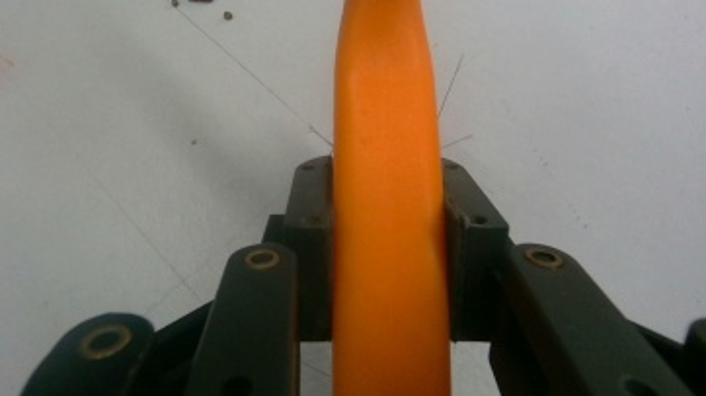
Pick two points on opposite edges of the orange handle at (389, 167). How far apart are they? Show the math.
Physical span ≈ 2.1 cm
Endpoints: (336, 167), (439, 167)
Span in pixels = 439 - 336 = 103 px
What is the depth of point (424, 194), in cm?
8.5
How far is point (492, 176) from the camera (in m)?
0.21
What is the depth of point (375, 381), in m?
0.07
